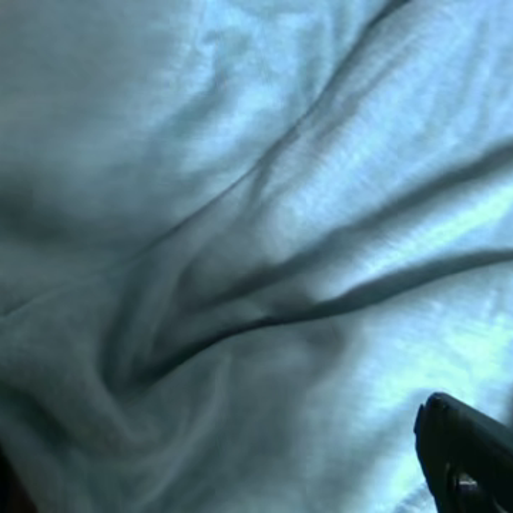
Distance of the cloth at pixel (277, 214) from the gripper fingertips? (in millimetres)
59 millimeters.

